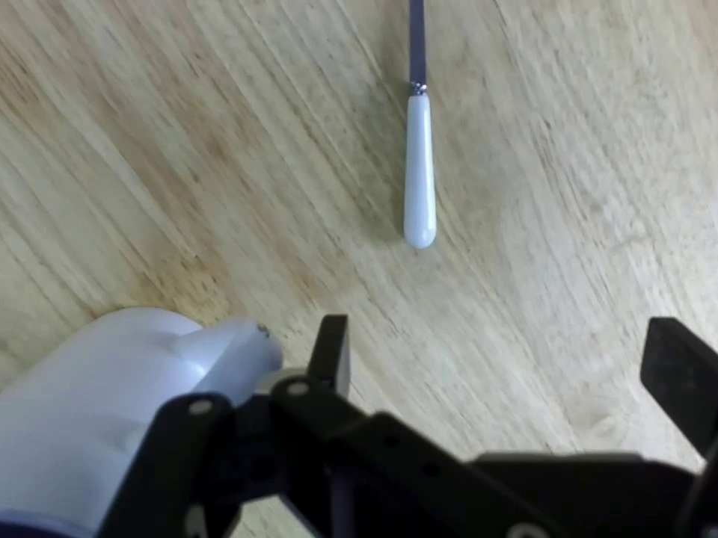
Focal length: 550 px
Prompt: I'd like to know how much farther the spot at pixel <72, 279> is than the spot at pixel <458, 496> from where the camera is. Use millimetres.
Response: 152 mm.

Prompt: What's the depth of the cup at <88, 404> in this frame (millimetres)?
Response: 154 mm.

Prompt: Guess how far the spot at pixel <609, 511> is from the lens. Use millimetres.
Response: 82 mm.

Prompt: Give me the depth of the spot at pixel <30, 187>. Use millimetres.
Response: 216 mm.

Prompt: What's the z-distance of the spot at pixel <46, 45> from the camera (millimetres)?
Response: 202 mm.

